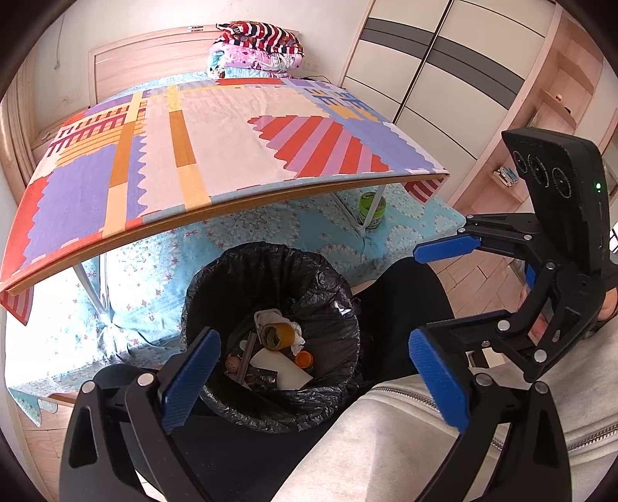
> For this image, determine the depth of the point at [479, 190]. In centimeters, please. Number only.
156.9
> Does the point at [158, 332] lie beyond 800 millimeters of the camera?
no
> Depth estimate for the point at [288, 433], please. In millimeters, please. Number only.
226
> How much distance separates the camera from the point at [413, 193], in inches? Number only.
21.1
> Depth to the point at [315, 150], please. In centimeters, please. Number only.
31.5
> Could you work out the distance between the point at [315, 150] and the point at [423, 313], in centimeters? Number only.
33.6
